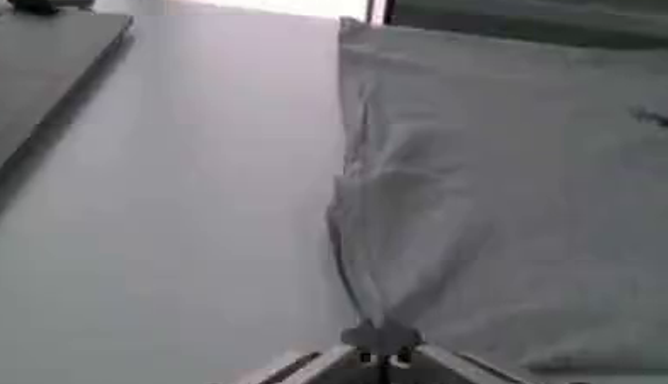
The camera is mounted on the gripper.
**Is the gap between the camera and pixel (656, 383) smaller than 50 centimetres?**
Yes

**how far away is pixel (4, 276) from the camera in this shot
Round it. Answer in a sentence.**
From where the picture was taken, pixel (4, 276) is about 23 centimetres away.

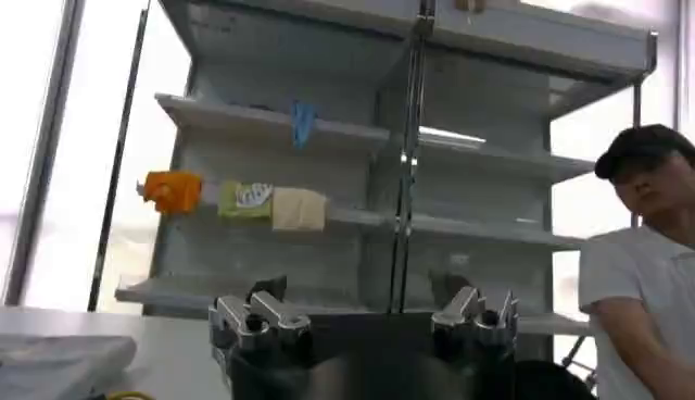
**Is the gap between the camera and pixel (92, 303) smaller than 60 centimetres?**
No

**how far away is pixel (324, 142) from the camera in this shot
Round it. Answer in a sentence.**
From where the picture was taken, pixel (324, 142) is about 154 centimetres away.

